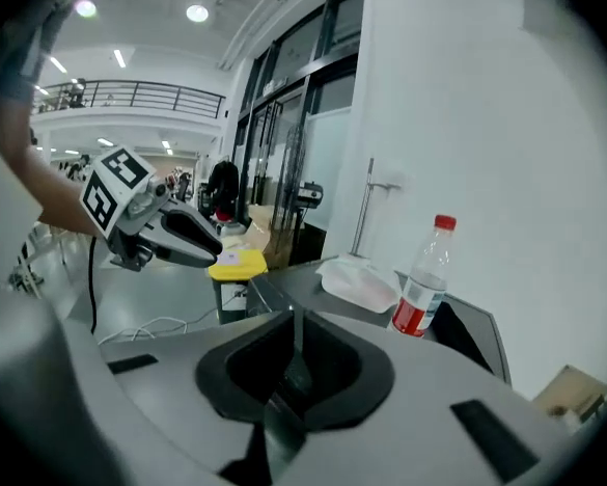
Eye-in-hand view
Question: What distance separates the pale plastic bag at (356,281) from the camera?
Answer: 33.8 cm

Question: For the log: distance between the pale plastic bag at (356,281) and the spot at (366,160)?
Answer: 80.2 cm

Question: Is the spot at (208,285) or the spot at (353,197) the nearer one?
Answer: The spot at (353,197)

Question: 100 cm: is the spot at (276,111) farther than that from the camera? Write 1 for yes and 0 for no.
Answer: 1

